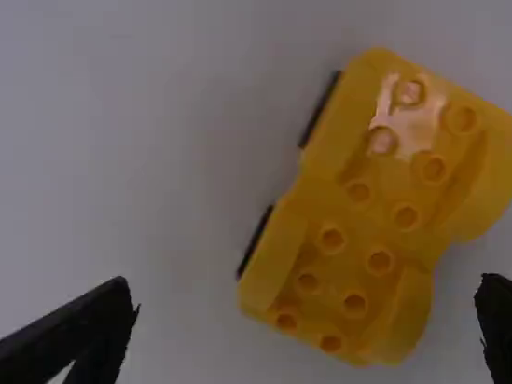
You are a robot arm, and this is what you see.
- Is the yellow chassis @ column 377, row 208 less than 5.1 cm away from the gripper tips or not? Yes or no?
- yes
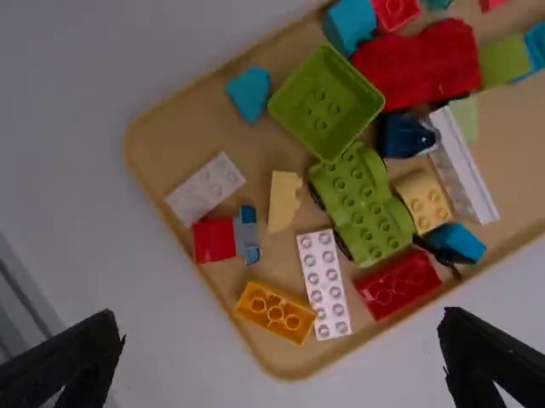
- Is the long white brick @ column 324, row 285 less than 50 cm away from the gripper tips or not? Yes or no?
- yes
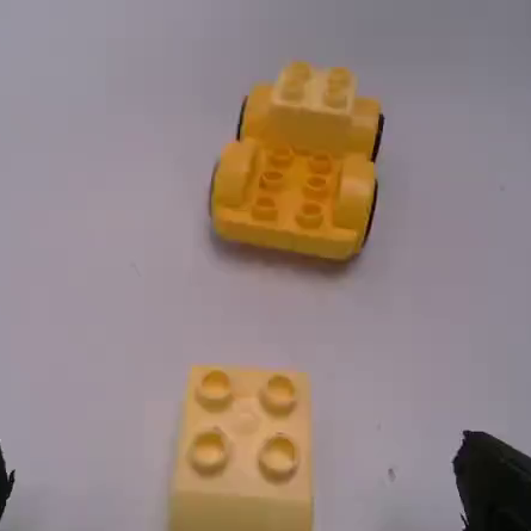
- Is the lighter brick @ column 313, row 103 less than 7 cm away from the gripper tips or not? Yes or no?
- no
